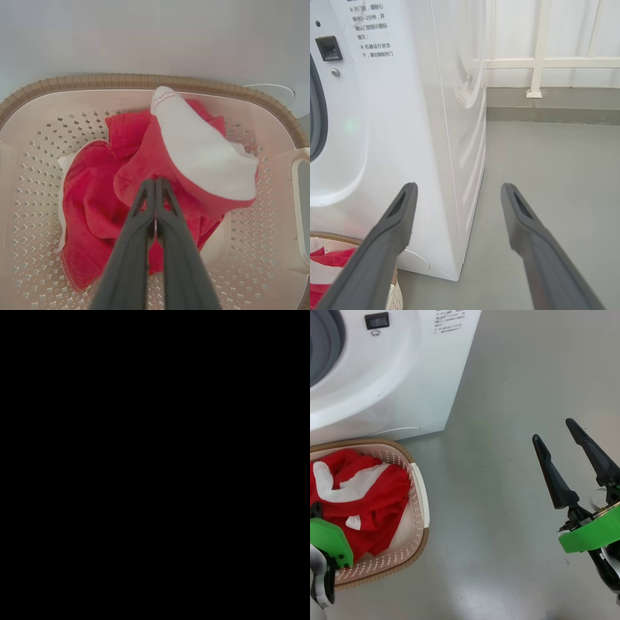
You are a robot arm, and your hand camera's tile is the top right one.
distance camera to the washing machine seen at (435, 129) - 24.6 centimetres.
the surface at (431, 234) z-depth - 34.2 centimetres.
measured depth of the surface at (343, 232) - 41.6 centimetres.
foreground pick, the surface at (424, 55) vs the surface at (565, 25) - The surface at (424, 55).
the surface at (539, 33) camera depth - 99.4 centimetres.
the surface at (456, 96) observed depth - 32.2 centimetres.
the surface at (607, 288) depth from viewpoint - 41.8 centimetres.
